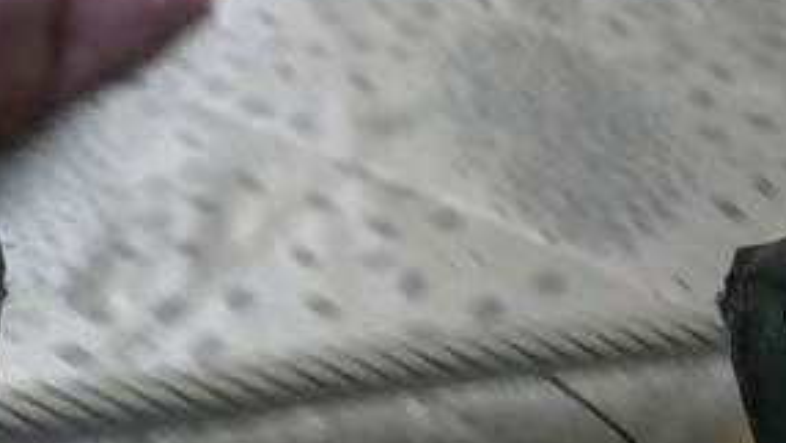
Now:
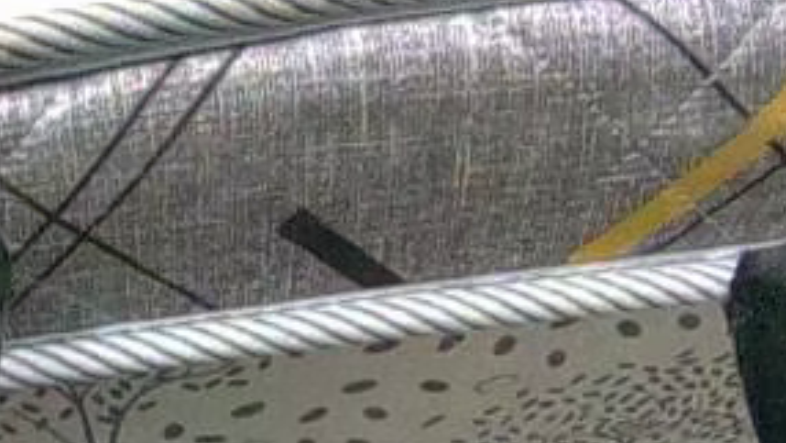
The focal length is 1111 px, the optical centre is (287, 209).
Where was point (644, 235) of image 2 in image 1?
out of view
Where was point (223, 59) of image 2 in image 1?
[185, 439]
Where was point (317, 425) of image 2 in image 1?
out of view
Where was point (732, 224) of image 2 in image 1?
out of view
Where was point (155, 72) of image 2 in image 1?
out of view
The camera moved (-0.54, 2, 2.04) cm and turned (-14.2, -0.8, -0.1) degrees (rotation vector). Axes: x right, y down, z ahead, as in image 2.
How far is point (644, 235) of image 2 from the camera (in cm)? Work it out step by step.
Same point in image 1: out of view, so can't triangulate
Depth by eye ≈ 25.1 cm
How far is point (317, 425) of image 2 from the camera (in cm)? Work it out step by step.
Same point in image 1: out of view, so can't triangulate
Depth by eye ≈ 29.5 cm
